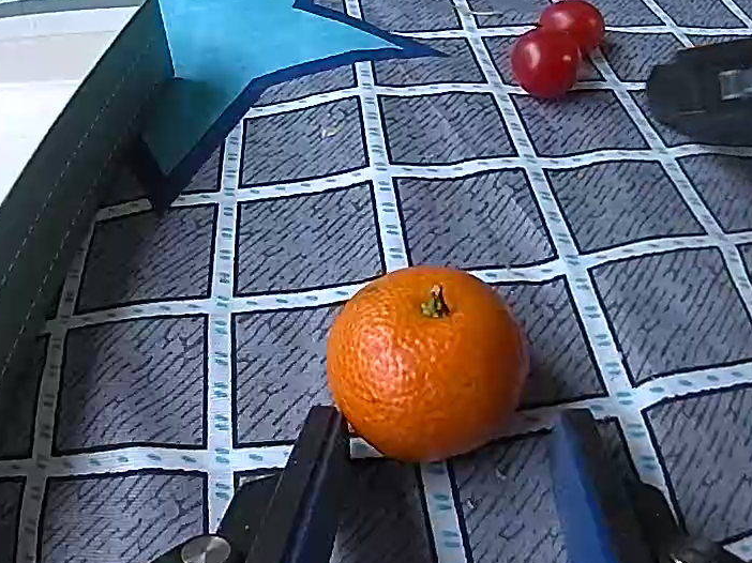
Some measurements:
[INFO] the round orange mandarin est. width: 3.4 cm
